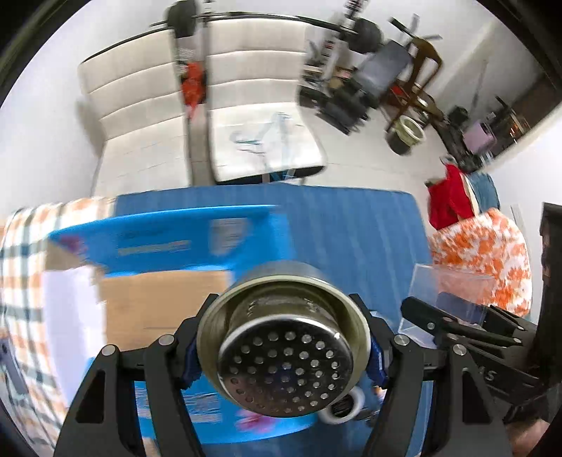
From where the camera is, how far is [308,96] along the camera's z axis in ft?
4.60

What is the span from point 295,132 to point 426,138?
183.6 centimetres

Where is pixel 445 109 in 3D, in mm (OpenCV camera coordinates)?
(1938, -1534, 1644)

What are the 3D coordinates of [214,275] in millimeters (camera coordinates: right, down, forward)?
(-103, 55, 314)

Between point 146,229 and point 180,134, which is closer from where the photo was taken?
point 146,229

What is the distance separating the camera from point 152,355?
0.07 metres

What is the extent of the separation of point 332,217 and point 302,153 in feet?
1.61

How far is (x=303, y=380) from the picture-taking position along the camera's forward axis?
0.246 feet

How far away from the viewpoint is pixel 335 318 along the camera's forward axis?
0.09 m

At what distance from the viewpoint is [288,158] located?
0.77 metres

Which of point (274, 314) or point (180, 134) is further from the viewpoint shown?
point (180, 134)

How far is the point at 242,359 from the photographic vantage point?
74 millimetres

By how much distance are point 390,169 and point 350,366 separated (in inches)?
65.71

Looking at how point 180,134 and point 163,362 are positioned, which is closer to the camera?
point 163,362

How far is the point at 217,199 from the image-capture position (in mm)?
348

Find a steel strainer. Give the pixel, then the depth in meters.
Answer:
[285, 346], 0.074 meters

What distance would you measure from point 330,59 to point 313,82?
28.9 cm

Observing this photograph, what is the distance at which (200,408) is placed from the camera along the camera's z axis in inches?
8.80
